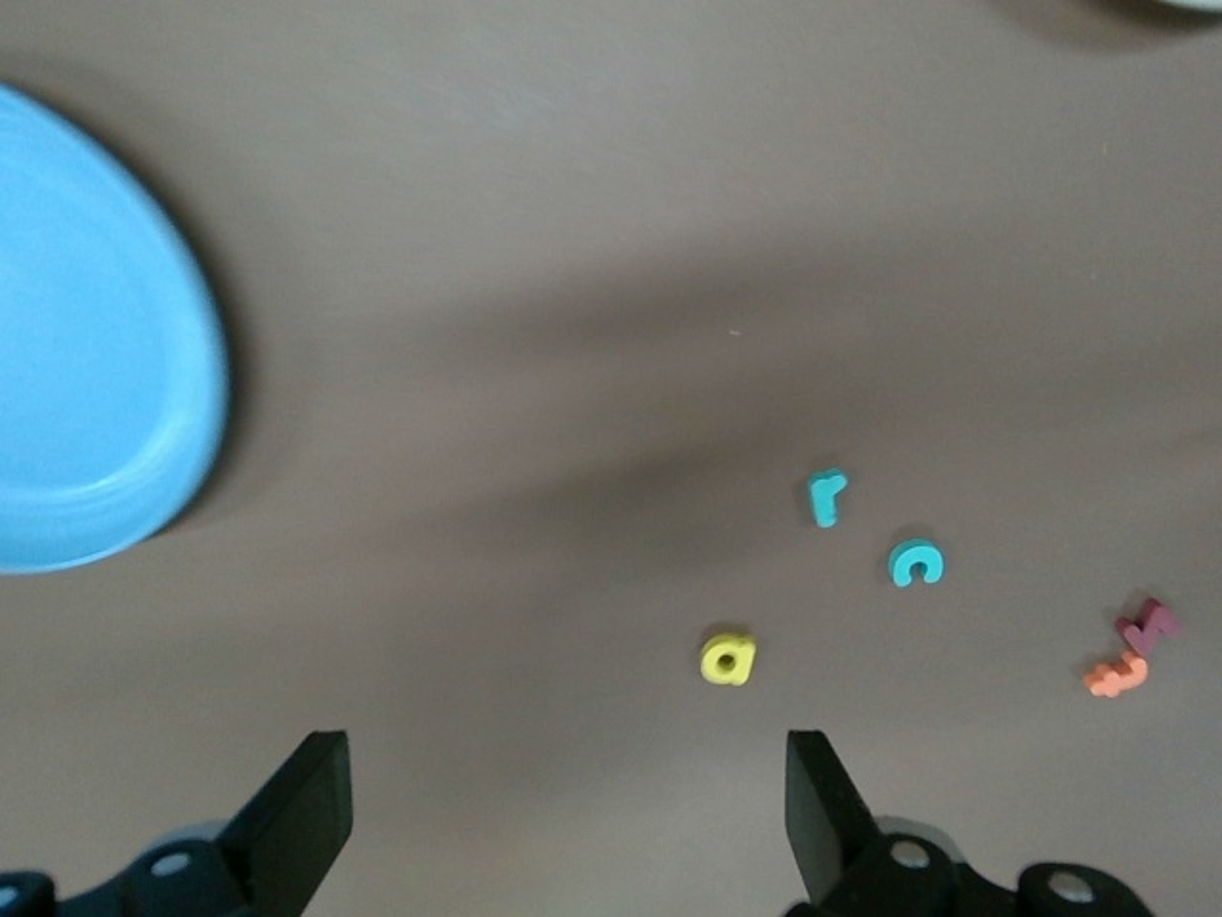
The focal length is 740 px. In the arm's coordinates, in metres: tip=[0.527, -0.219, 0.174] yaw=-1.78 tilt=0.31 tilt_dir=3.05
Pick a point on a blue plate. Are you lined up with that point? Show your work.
Blue plate: at (111, 344)
Spot straight below the gripper: (577, 444)
Offset right in the image ≈ -0.192 m
Offset up in the image ≈ 0.053 m
Image right, in the arm's axes = (cos(yaw), sin(yaw)) = (cos(-1.78), sin(-1.78)) = (-0.208, -0.978)
Image up, in the arm's axes = (-sin(yaw), cos(yaw)) = (0.978, -0.208)
Move = offset right × image right + offset up × image up = -0.192 × (-0.208, -0.978) + 0.053 × (0.978, -0.208) = (0.092, 0.177) m
Target = tip + move = (0.527, -0.219) + (0.092, 0.177) = (0.619, -0.042) m
Distance to move = √(0.092² + 0.177²) = 0.199 m
Lined up (within 0.02 m)? 0.199 ≥ 0.02, so no
